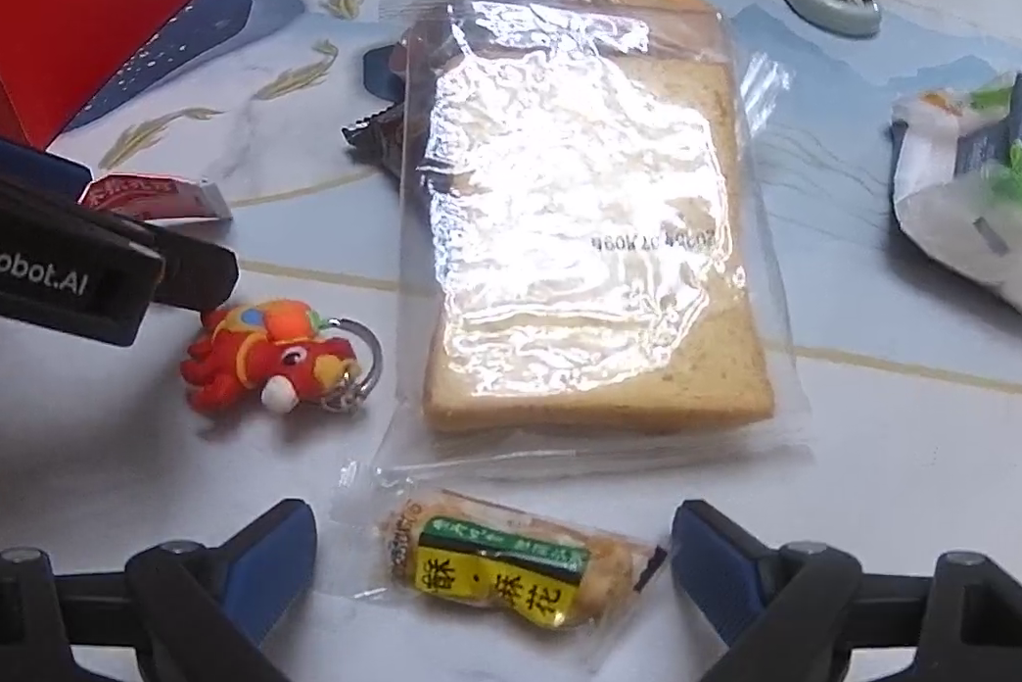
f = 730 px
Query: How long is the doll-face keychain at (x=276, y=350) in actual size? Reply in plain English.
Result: Estimated 53 millimetres.
